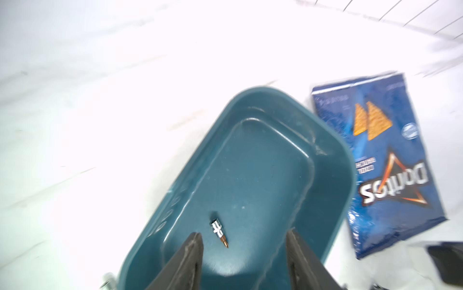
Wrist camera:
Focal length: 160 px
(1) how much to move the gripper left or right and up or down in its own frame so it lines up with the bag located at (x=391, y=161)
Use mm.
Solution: Right: 228 mm, down: 40 mm.
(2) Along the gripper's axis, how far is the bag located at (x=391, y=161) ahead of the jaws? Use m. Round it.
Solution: 0.14 m.
